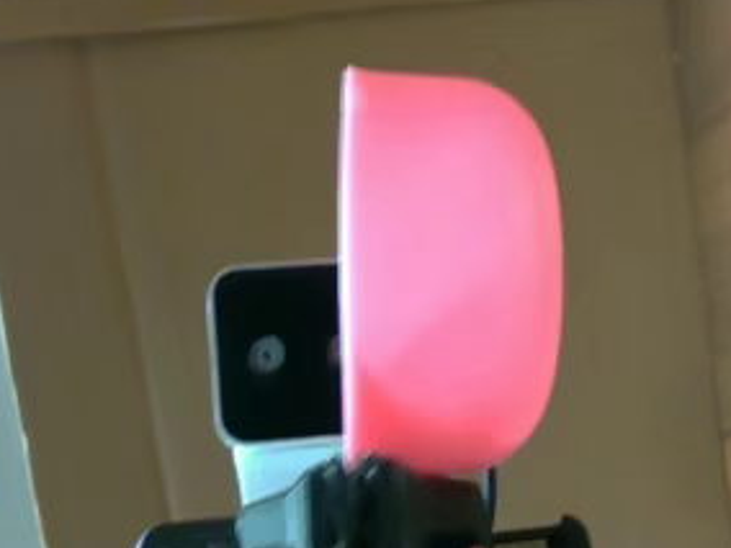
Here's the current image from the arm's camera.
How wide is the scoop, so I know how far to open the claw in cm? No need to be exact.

My estimate is 3 centimetres.

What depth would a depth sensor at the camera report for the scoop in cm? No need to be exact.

12 centimetres, roughly.

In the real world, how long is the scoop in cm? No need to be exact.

Somewhere around 6 centimetres.

